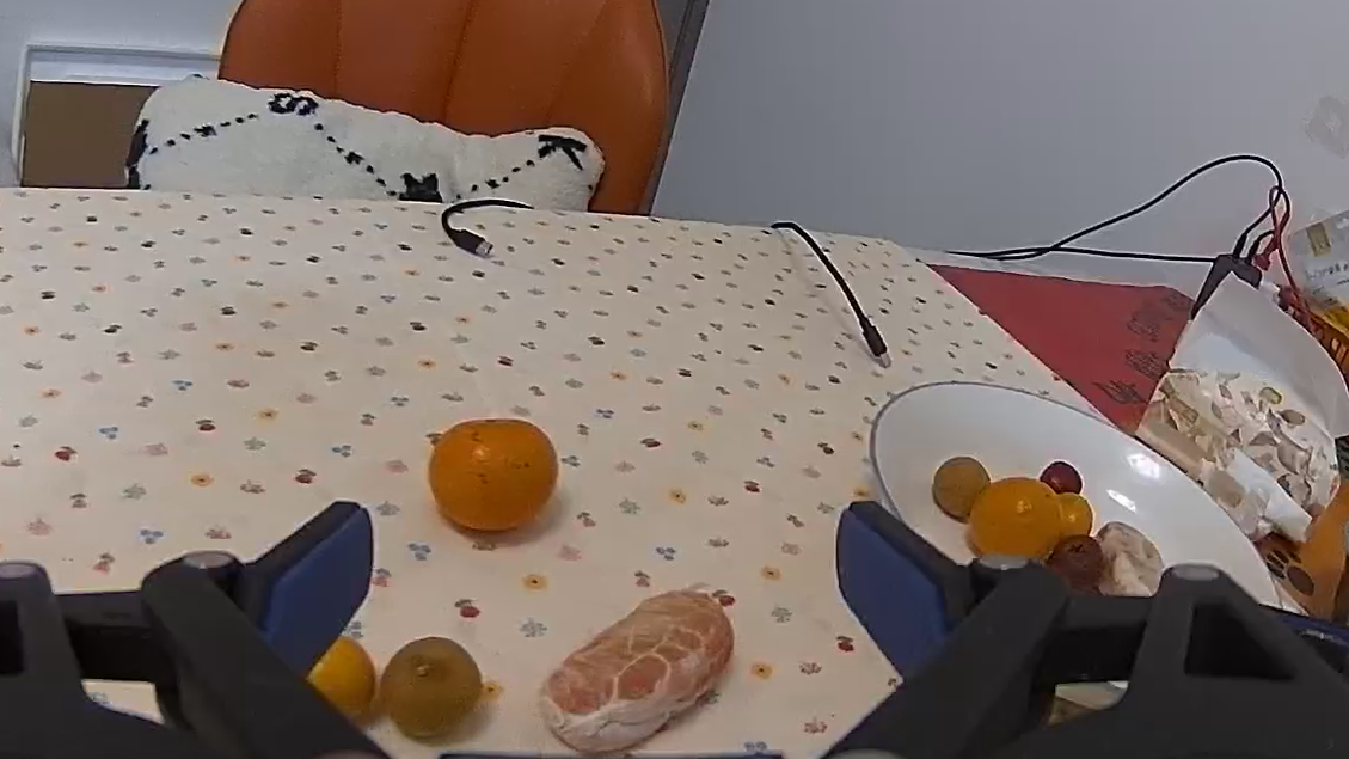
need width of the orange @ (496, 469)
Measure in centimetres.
4.3 centimetres.

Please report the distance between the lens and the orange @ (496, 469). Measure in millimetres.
281 millimetres.

